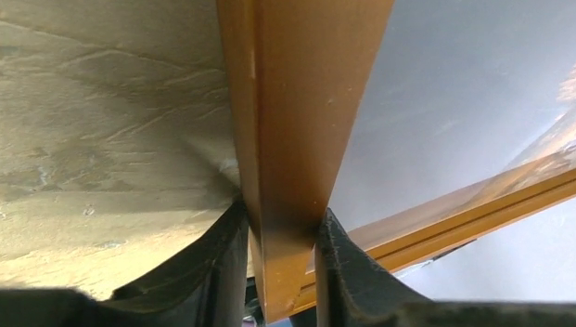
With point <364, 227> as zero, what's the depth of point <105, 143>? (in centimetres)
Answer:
about -14.5 centimetres
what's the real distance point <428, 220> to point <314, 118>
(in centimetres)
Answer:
about 23.4 centimetres
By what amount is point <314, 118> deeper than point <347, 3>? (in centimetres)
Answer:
about 2.3 centimetres
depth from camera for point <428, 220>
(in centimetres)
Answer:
about 28.7 centimetres
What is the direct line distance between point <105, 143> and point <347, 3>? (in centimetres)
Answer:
about 6.2 centimetres
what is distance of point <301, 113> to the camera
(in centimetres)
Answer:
about 7.8 centimetres
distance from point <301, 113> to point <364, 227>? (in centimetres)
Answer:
about 17.0 centimetres
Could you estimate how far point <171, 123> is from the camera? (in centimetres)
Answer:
about 9.2 centimetres
